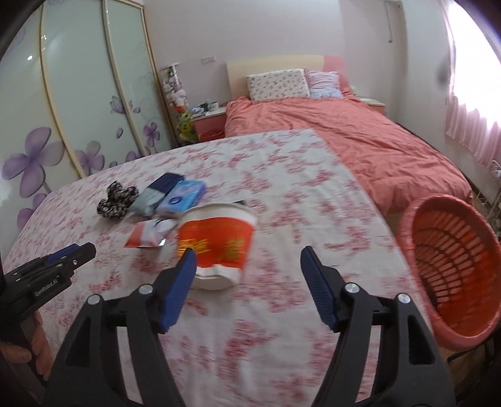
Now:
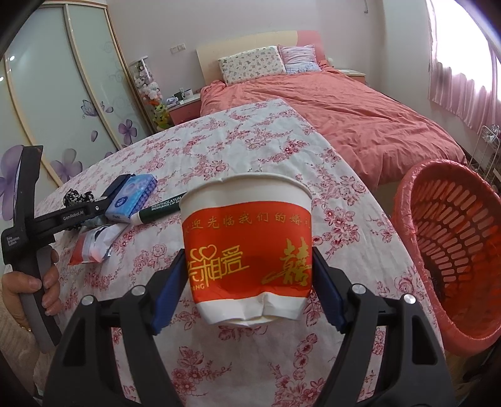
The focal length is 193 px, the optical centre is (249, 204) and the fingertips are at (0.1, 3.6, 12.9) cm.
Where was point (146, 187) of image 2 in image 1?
[199, 191]
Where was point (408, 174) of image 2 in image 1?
[412, 204]
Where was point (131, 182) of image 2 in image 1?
[183, 185]
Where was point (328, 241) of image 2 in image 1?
[349, 247]
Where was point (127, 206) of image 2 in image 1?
[182, 205]
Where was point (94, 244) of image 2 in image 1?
[154, 233]
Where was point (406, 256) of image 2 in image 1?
[404, 263]
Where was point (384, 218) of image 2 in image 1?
[390, 235]
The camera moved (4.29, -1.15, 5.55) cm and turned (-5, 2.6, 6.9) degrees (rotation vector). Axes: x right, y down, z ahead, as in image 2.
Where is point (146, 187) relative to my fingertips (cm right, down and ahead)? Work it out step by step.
In image 1: (199, 191)
Lens distortion: too large to triangulate
Estimated depth ≈ 23.0 cm
Right of the camera ≈ -13.7 cm
Down from the camera ≈ -2.3 cm
From the fingertips = (right, down, depth) - fingertips = (-13.7, -2.3, 23.0) - (0.1, 3.6, 12.9) = (-13.8, -5.9, 10.1) cm
Between the fingers? no
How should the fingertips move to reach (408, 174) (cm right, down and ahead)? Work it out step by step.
In image 1: (412, 204)
Lens distortion: too large to triangulate
Estimated depth ≈ 18.0 cm
Right of the camera ≈ 20.0 cm
Down from the camera ≈ -3.8 cm
From the fingertips = (right, down, depth) - fingertips = (20.0, -3.8, 18.0) - (0.1, 3.6, 12.9) = (19.9, -7.4, 5.1) cm
Between the fingers? no
